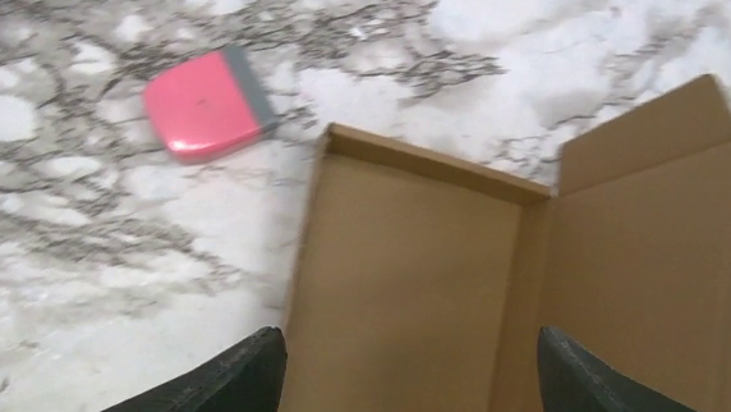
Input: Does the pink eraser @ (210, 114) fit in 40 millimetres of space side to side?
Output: No.
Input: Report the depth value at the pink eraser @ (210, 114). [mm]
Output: Roughly 254 millimetres.
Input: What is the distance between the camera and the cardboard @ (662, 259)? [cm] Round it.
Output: 22 centimetres from the camera.
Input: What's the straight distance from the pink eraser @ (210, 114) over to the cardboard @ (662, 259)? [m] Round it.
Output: Estimated: 0.21 metres.
